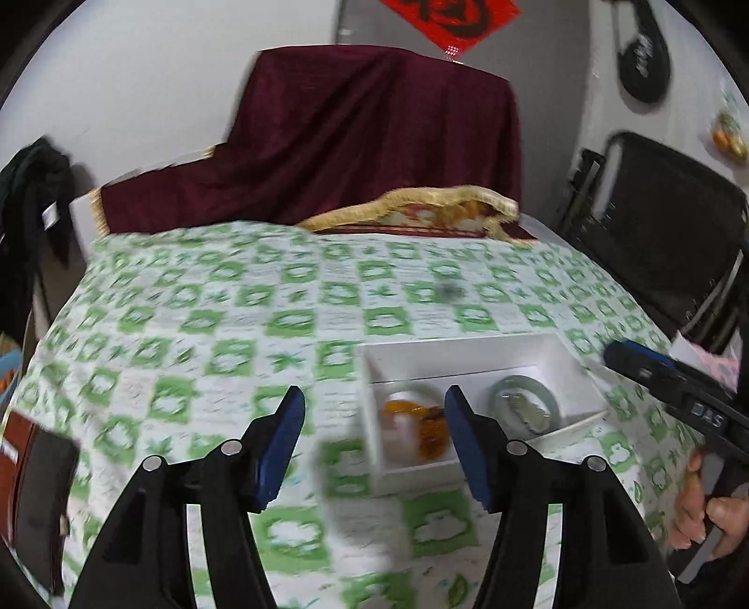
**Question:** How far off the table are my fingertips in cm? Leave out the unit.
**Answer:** 7.2

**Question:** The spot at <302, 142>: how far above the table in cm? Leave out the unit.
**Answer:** 14.3

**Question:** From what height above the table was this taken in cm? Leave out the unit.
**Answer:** 18.3

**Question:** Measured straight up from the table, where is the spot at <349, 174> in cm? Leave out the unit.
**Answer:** 9.2

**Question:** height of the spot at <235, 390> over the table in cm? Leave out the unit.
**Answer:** 0.0

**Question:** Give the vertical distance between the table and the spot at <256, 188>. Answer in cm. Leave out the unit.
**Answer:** 8.1

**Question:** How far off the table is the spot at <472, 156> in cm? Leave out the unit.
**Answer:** 14.4

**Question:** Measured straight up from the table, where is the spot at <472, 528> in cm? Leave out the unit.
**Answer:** 0.0

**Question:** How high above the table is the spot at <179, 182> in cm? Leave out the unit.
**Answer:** 10.5

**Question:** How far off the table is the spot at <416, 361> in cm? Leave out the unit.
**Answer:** 2.1

